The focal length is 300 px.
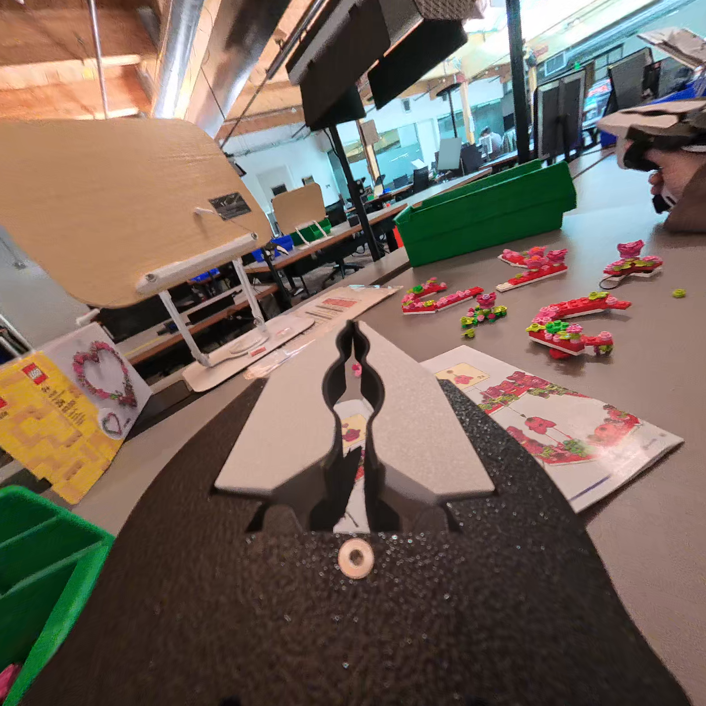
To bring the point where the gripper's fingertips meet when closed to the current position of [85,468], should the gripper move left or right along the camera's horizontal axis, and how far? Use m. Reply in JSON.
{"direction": "left", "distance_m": 0.285}

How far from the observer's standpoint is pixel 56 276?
33.4 centimetres

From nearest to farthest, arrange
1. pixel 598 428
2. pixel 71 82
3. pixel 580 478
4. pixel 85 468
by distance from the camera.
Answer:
1. pixel 580 478
2. pixel 598 428
3. pixel 85 468
4. pixel 71 82

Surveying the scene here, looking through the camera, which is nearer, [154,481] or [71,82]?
[154,481]

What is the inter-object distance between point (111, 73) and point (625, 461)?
630.4cm

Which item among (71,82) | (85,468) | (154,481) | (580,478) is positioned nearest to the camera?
(154,481)

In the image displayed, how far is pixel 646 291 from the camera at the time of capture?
0.911ft

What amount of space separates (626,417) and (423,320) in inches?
9.41

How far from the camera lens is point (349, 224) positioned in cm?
213.8

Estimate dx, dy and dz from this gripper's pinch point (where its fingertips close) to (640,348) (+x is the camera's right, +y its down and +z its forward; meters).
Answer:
(0.214, 0.012, 0.068)

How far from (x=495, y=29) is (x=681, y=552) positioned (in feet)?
24.732

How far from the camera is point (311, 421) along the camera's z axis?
8.0cm

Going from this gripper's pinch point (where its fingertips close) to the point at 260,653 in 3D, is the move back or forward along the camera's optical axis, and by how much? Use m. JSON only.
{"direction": "back", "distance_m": 0.112}

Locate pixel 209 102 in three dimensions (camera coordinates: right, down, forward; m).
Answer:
(-1.898, -3.303, 3.904)

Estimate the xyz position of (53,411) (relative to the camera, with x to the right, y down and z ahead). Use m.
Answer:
(-0.312, 0.061, 0.309)

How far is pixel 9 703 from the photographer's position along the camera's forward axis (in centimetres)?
11.0

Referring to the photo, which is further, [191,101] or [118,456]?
[191,101]

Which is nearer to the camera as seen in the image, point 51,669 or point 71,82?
point 51,669

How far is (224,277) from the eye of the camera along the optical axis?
365.8cm

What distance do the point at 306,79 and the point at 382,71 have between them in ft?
0.660

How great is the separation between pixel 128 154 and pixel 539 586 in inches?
23.83

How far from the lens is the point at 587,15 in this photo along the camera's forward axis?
4421 millimetres

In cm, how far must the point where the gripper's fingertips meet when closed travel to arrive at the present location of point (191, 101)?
581.2

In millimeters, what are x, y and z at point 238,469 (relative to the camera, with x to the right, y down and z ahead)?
(-26, 27, 68)

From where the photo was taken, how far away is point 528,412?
0.203m

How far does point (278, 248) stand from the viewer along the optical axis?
1881mm

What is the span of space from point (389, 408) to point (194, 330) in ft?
5.405
